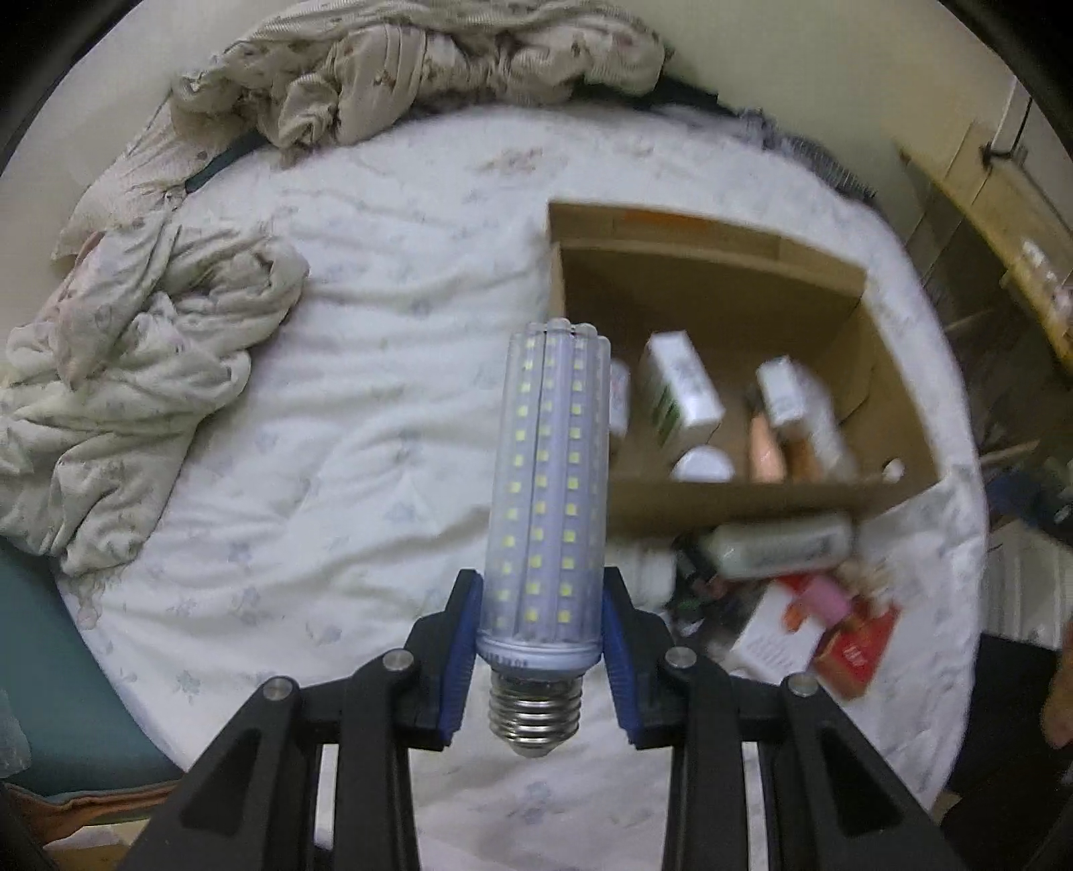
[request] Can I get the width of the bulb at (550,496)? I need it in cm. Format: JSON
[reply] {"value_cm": 3.3}
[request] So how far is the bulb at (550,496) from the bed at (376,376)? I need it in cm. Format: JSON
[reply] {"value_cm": 27.1}
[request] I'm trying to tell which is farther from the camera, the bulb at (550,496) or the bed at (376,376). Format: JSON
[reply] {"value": "bed"}
